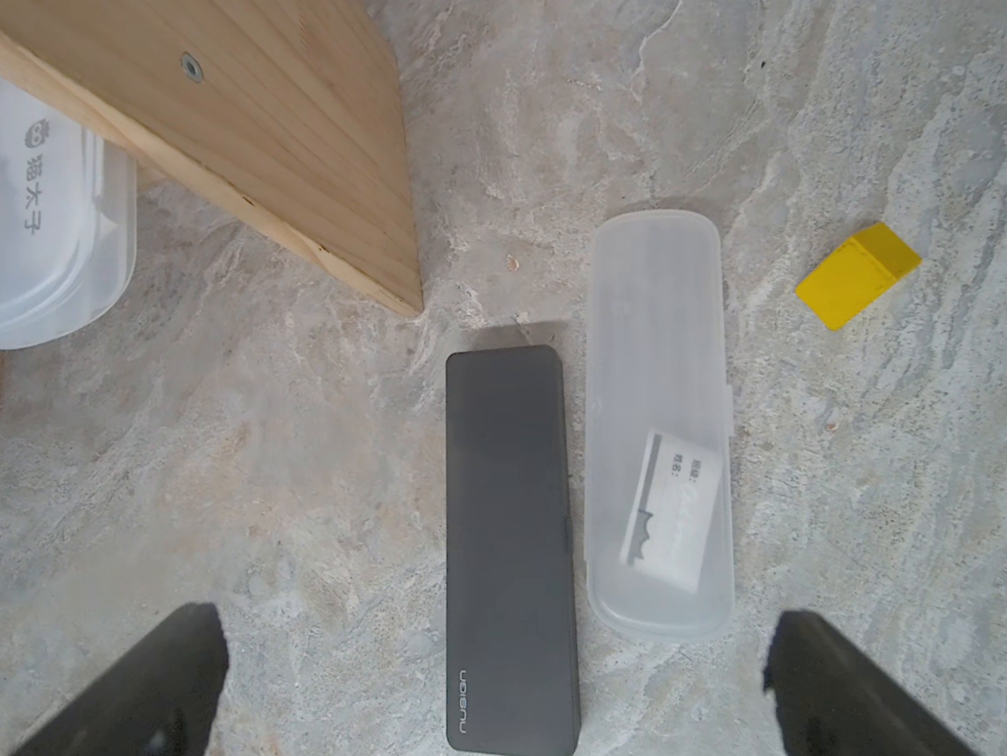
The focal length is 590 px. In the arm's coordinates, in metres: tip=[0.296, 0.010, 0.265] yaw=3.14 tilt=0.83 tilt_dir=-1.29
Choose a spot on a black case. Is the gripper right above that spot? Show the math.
Black case: pixel (510, 713)
Spot straight below the gripper: (631, 549)
Offset right in the image ≈ -0.068 m
Offset up in the image ≈ -0.078 m
Image right, in the arm's axes = (cos(yaw), sin(yaw)) = (cos(3.14), sin(3.14)) = (-1.000, 0.002)
Image up, in the arm's axes = (-sin(yaw), cos(yaw)) = (-0.002, -1.000)
Move = offset right * image right + offset up * image up = -0.068 * (-1.000, 0.002) + (-0.078) * (-0.002, -1.000) = (0.068, 0.078) m
New position = tip + move = (0.296, 0.010) + (0.068, 0.078) = (0.364, 0.088) m
Length of the move = sqrt(0.068^2 + 0.078^2) = 0.103 m
Lined up (within 0.02 m)? 0.103 >= 0.02, so no
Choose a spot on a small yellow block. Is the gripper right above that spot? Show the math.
Small yellow block: pixel (872, 260)
Spot straight below the gripper: (631, 549)
Offset right in the image ≈ 0.133 m
Offset up in the image ≈ 0.131 m
Image right, in the arm's axes = (cos(yaw), sin(yaw)) = (cos(3.14), sin(3.14)) = (-1.000, 0.002)
Image up, in the arm's axes = (-sin(yaw), cos(yaw)) = (-0.002, -1.000)
Move = offset right * image right + offset up * image up = 0.133 * (-1.000, 0.002) + 0.131 * (-0.002, -1.000) = (-0.133, -0.131) m
New position = tip + move = (0.296, 0.010) + (-0.133, -0.131) = (0.163, -0.121) m
Length of the move = sqrt((-0.133)^2 + (-0.131)^2) = 0.187 m
Lined up (within 0.02 m)? 0.187 >= 0.02, so no
